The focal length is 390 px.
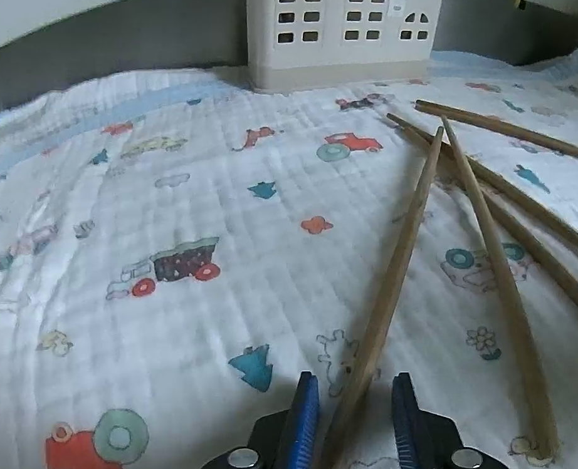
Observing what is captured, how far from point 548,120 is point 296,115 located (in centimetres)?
24.5

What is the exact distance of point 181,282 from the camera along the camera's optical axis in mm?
166

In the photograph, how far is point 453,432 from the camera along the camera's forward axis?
0.255ft

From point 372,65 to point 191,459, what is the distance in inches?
14.18

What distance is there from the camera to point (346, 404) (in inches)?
4.57

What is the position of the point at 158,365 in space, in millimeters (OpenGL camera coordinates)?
(-50, -47, -134)

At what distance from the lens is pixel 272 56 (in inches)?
12.71

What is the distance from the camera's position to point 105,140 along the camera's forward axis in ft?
0.97

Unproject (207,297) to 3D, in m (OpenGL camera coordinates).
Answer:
(-0.035, -0.026, -0.158)

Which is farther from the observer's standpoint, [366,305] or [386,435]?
[366,305]

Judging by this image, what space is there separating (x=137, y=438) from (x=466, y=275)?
0.15 m

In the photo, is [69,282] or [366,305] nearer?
[366,305]

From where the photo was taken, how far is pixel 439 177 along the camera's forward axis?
8.58 inches

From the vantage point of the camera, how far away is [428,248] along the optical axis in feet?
0.57

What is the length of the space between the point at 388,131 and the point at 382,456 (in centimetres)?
22.5

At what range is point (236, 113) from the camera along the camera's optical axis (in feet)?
1.01

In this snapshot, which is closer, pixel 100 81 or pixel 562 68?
pixel 100 81

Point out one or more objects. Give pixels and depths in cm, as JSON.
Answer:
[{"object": "cartoon-print cloth", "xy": [133, 208], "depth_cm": 21.2}, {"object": "white house-shaped holder", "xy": [345, 27], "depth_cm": 31.8}]
